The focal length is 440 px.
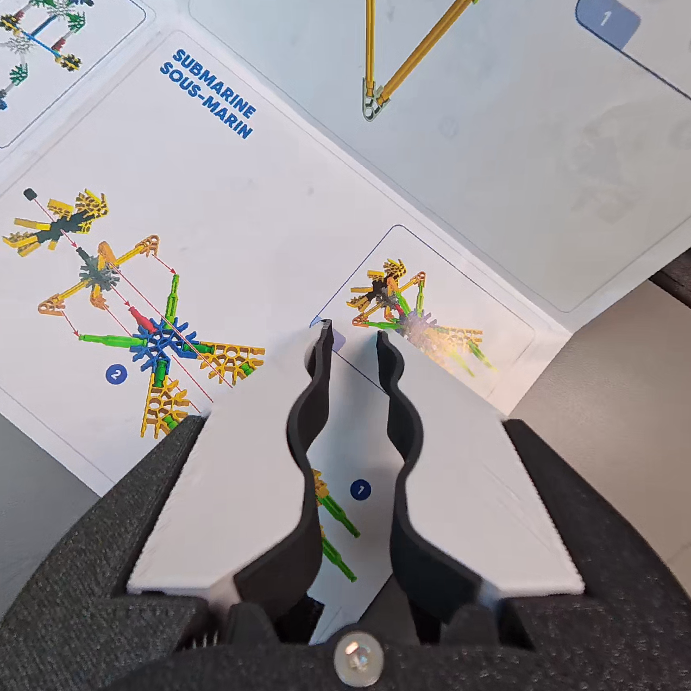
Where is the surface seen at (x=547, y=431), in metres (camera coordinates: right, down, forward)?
(0.072, 0.032, 0.151)

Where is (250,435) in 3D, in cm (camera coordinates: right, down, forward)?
(-1.9, 2.0, 9.0)

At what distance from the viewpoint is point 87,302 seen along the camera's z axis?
6.04 inches

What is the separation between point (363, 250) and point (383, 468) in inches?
3.05

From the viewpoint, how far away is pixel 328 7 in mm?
140

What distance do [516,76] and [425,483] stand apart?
0.11 m

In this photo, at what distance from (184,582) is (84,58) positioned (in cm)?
19.1

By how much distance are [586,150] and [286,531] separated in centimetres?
12.0

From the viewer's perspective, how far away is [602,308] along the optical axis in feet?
0.47

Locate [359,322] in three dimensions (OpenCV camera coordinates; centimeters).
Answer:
(0.6, -0.7, 15.6)

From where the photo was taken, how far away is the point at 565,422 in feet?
0.50

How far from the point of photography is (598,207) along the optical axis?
125 mm

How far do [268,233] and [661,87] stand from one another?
0.384 feet

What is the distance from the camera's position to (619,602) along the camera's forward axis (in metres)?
0.06

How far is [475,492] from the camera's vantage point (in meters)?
0.08

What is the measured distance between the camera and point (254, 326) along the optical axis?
6.07 inches

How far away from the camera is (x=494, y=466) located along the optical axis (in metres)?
0.08
